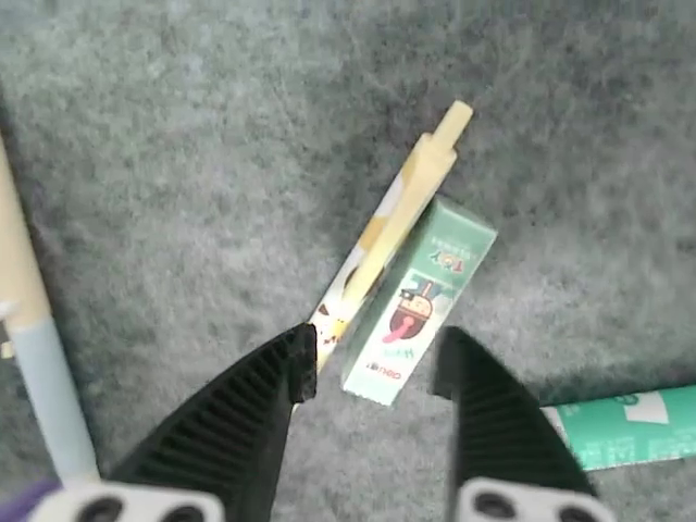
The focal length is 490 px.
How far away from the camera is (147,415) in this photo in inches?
6.47

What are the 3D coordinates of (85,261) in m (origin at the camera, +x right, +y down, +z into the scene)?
(-0.081, 0.000, 0.146)

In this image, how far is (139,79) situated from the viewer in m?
0.13

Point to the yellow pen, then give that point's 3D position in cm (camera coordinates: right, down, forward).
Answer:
(404,197), at (1.1, -1.6, 12.4)

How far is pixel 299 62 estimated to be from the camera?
0.408 ft

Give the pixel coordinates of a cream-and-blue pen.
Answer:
(34, 326)

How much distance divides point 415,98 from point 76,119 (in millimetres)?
90

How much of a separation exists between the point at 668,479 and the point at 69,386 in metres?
0.20

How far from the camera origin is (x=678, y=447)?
0.14 metres

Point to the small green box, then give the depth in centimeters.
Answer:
[419, 289], 12.7 centimeters

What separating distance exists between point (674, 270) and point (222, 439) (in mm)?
127

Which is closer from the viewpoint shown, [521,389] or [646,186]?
[521,389]

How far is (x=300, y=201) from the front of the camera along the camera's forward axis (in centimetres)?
13.7

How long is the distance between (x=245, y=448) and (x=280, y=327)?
6.4 centimetres

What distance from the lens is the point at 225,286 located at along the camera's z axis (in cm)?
14.7

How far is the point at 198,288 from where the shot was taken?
0.15 m

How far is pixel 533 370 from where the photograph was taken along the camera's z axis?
151 mm

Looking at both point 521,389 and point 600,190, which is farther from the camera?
point 600,190

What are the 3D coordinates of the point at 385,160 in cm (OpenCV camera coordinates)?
(0.7, -2.7, 13.1)
